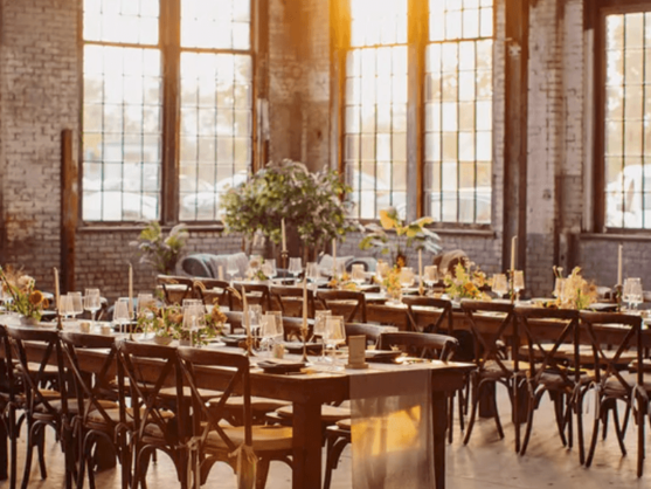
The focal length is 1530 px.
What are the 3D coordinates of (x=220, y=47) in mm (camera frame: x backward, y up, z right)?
(-18502, 2373, -1268)

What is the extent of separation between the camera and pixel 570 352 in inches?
409

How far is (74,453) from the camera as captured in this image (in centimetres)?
772

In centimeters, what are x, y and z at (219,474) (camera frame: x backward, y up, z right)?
(-878, -132, -61)

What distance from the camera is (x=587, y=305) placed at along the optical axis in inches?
392

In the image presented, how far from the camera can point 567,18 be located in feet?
53.4

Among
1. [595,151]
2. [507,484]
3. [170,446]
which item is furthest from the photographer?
[595,151]

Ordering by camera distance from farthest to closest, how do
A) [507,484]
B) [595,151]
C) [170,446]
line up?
[595,151] → [507,484] → [170,446]

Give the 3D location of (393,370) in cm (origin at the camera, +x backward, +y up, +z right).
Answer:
(-687, -56, 30)

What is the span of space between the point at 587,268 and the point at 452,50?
121 inches

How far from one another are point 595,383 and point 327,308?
2271 mm

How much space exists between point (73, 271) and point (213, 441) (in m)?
10.6

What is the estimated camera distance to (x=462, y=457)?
936 cm

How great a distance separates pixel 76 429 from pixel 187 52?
35.7 ft

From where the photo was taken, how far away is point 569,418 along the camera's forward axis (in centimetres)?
963

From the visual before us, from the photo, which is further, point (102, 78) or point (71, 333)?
point (102, 78)

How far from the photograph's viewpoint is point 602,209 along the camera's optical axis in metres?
16.2

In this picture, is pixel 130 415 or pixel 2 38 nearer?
pixel 130 415

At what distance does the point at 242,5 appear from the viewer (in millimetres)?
18705

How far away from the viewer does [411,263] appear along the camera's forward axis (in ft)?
54.6

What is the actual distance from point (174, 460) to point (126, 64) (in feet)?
37.2

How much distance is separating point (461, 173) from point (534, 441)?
7764 mm
